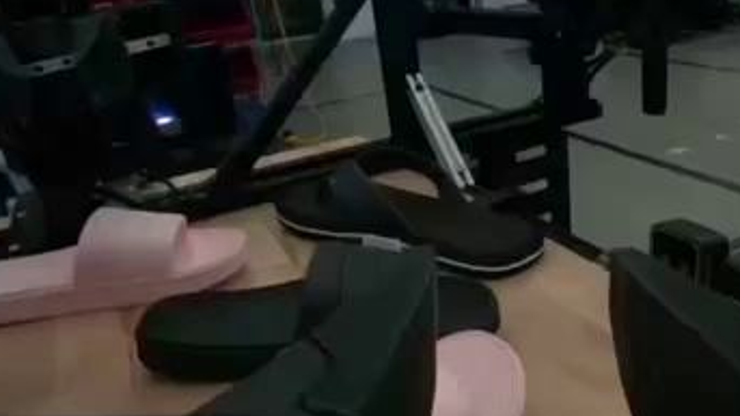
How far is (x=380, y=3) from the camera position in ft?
2.551

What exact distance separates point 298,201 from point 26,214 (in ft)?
0.890

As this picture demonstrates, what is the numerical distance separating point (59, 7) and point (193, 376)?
0.303 metres

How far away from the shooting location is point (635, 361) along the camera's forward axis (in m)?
0.091

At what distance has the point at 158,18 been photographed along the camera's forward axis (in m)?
0.586

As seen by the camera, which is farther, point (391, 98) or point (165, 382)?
point (391, 98)

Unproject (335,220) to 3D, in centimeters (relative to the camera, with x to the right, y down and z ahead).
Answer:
(-2.9, 1.1, 64.7)

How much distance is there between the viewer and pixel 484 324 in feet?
1.511

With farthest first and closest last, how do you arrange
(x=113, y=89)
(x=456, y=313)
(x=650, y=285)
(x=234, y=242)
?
(x=234, y=242)
(x=113, y=89)
(x=456, y=313)
(x=650, y=285)

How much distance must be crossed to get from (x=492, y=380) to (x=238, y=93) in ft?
14.593

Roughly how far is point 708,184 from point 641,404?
3147mm

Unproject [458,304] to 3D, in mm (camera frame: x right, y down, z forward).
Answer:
(61, 66, 478)

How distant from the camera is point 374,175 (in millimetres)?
837

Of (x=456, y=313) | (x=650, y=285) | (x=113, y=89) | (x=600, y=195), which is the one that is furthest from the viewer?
(x=600, y=195)

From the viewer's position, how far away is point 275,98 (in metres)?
0.769

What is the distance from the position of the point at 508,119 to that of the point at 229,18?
3950 mm

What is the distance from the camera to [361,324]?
7.9 cm

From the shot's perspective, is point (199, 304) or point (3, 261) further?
point (3, 261)

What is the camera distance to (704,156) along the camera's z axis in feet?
10.623

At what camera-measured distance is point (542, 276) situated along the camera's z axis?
53.3 centimetres

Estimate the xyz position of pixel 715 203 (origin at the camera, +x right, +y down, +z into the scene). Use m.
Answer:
(1.412, -0.014, 2.705)

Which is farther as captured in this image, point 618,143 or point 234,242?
point 618,143

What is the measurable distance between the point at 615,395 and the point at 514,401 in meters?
0.073
